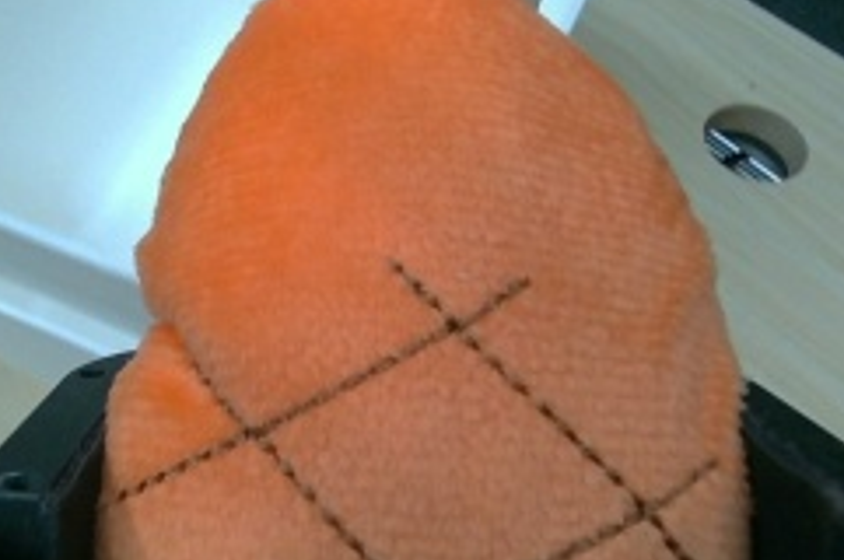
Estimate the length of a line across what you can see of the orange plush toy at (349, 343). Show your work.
Physical span ≈ 5.8 cm
Edges: (145, 343), (726, 343)
Span in pixels = 726 − 145 = 581 px
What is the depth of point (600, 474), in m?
0.065
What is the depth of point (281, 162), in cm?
7.0
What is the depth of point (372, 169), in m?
0.068
